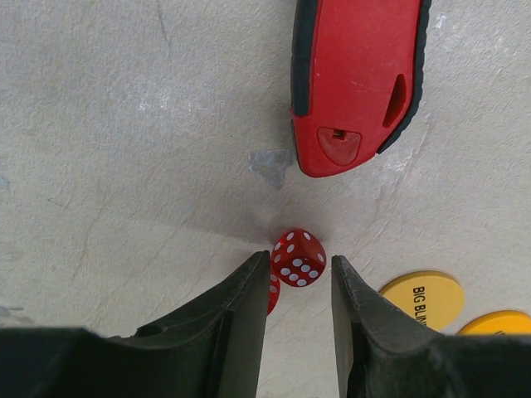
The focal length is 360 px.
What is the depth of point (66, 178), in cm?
13.4
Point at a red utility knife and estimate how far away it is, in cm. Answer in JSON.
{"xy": [358, 41], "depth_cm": 9.7}
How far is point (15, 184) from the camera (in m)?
0.134
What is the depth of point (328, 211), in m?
0.153
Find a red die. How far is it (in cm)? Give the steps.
Position in the image: (297, 253)
Edges: (279, 239), (318, 278)
Apparent span = sqrt((318 - 279)^2 + (278 - 239)^2) = 55 px
True span: about 2.3 cm
Distance = focal length * true span / apparent span = 360 * 2.3 / 55 = 15.1 cm
